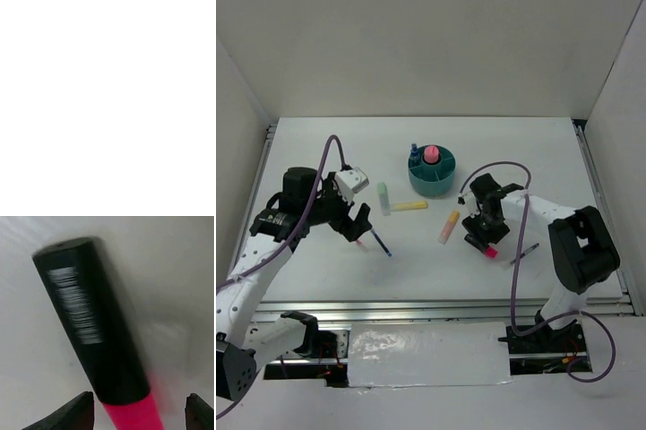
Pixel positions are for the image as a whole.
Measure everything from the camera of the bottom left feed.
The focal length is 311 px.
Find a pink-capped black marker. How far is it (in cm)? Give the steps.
Location: (100, 338)
Opposite edges: (76, 354), (129, 330)
Apparent size = √((129 - 76)² + (354 - 330)²) = 58 px
Real size ≈ 2.4 cm
Distance = focal length × real size / apparent size = 311 × 2.4 / 58 = 12.9 cm
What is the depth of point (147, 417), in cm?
15.2
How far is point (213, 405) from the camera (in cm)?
16.8
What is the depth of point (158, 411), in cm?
17.2
